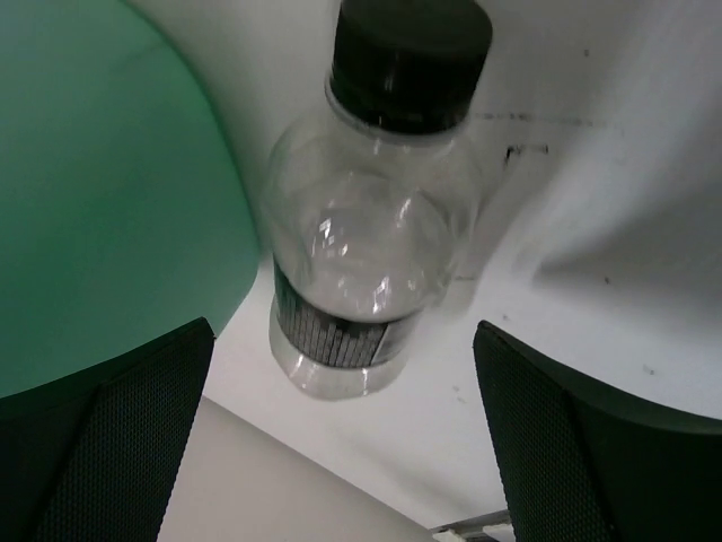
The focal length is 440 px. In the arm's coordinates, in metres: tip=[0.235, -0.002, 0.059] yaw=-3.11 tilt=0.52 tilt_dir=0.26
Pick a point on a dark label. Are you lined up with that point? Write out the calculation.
Dark label: at (334, 341)
Spot straight below the gripper: (342, 327)
Error right in the picture ≈ 0.003 m
Error up in the picture ≈ 0.009 m, after correcting for the viewing angle (in raw pixels, the point is below the landing spot)
Picture right, in the arm's axes = (cos(yaw), sin(yaw)) = (cos(-3.11), sin(-3.11)) = (-1.000, -0.032)
Picture up, in the arm's axes = (-sin(yaw), cos(yaw)) = (0.032, -1.000)
Move = error right * picture right + error up * picture up = 0.003 * (-1.000, -0.032) + 0.009 * (0.032, -1.000) = (-0.003, -0.009) m
New position = tip + move = (0.235, -0.002) + (-0.003, -0.009) = (0.232, -0.011) m
Distance to move = sqrt((-0.003)^2 + (-0.009)^2) = 0.009 m
Lined up (within 0.02 m)? 0.009 < 0.02, so yes
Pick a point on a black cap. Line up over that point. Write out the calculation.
Black cap: at (410, 57)
Spot straight below the gripper: (342, 327)
Error right in the picture ≈ 0.011 m
Error up in the picture ≈ 0.094 m
Picture right, in the arm's axes = (cos(yaw), sin(yaw)) = (cos(-3.11), sin(-3.11)) = (-1.000, -0.032)
Picture up, in the arm's axes = (-sin(yaw), cos(yaw)) = (0.032, -1.000)
Move = error right * picture right + error up * picture up = 0.011 * (-1.000, -0.032) + 0.094 * (0.032, -1.000) = (-0.008, -0.094) m
New position = tip + move = (0.235, -0.002) + (-0.008, -0.094) = (0.227, -0.096) m
Distance to move = sqrt((-0.008)^2 + (-0.094)^2) = 0.094 m
Lined up to begin with (within 0.02 m)? 0.094 >= 0.02, so no
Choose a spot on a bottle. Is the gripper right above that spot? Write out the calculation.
Bottle: at (375, 183)
Spot straight below the gripper: (342, 327)
Error right in the picture ≈ 0.007 m
Error up in the picture ≈ 0.067 m
Picture right, in the arm's axes = (cos(yaw), sin(yaw)) = (cos(-3.11), sin(-3.11)) = (-1.000, -0.032)
Picture up, in the arm's axes = (-sin(yaw), cos(yaw)) = (0.032, -1.000)
Move = error right * picture right + error up * picture up = 0.007 * (-1.000, -0.032) + 0.067 * (0.032, -1.000) = (-0.005, -0.067) m
New position = tip + move = (0.235, -0.002) + (-0.005, -0.067) = (0.230, -0.069) m
Distance to move = sqrt((-0.005)^2 + (-0.067)^2) = 0.067 m
Lined up (within 0.02 m)? 0.067 >= 0.02, so no
